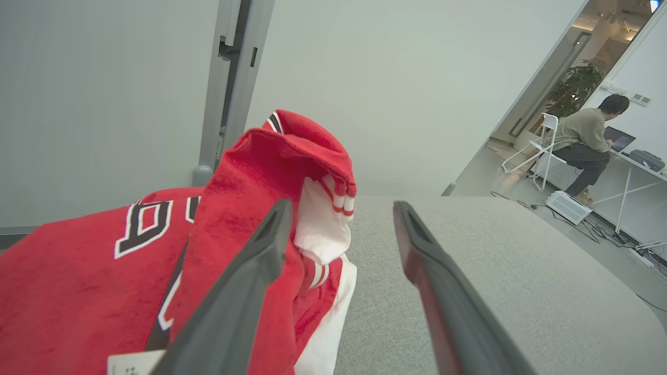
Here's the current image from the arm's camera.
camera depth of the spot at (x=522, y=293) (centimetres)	39.8
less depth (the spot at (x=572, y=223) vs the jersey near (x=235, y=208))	jersey near (x=235, y=208)
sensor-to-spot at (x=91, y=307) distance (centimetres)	12.6
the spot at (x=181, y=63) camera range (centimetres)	43.1
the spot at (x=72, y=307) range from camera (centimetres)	12.5
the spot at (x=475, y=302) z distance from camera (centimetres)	6.4
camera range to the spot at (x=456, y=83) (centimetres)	76.3
